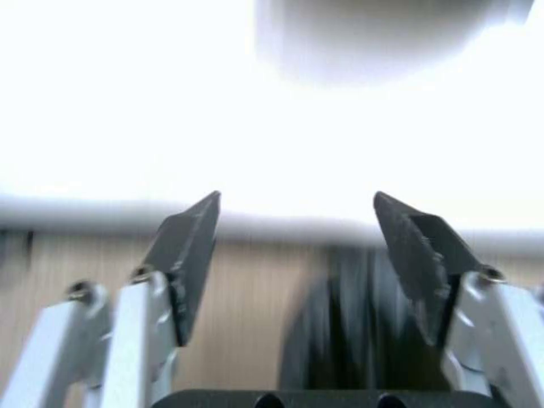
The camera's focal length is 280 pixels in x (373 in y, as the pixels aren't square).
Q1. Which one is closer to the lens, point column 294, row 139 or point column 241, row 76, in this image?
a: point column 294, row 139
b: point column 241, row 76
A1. b

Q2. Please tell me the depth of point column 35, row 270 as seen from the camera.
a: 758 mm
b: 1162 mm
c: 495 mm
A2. c

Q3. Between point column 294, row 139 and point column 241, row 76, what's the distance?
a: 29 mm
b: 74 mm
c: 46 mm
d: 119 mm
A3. d

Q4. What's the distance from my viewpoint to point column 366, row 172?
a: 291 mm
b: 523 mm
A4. b

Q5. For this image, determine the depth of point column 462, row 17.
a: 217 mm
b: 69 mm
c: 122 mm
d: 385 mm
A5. d

